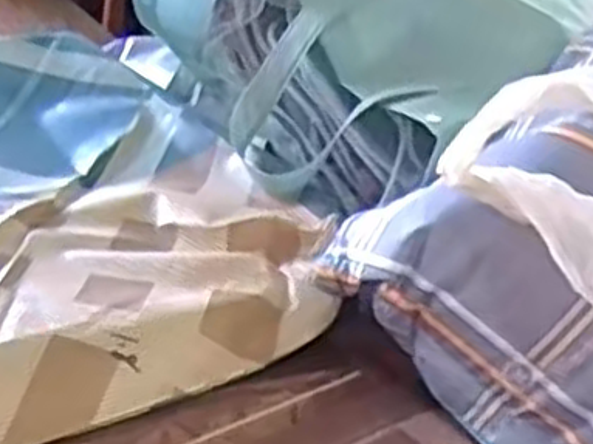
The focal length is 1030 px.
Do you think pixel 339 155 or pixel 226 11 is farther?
pixel 226 11

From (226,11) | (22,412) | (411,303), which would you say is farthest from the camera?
(226,11)

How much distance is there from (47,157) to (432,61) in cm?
34.9

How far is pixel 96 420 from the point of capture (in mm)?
626

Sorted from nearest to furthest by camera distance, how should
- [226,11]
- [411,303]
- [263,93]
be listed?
[411,303]
[263,93]
[226,11]

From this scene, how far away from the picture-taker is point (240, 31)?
100.5 cm

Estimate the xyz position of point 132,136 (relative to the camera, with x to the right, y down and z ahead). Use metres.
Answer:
(-0.151, -0.078, 0.940)

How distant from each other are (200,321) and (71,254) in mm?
124

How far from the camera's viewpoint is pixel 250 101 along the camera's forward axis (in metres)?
0.90

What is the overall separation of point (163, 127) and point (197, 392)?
35.3 cm

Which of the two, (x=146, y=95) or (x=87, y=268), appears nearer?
(x=87, y=268)

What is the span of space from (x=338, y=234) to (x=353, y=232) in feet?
0.06

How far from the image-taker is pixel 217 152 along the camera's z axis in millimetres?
913

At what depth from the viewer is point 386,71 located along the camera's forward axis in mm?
908

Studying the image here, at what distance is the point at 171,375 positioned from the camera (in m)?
0.67

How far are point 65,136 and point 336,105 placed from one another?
249 mm

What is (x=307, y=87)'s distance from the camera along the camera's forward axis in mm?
901

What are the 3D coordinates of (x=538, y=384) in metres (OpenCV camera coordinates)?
(0.156, 0.105, 0.670)

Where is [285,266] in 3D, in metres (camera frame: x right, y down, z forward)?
(-0.008, 0.034, 0.772)

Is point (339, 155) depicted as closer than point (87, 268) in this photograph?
No

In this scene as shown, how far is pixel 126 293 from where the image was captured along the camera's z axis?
0.71 metres

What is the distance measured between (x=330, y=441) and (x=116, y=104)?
46.2 centimetres

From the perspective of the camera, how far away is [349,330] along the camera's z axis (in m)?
0.82
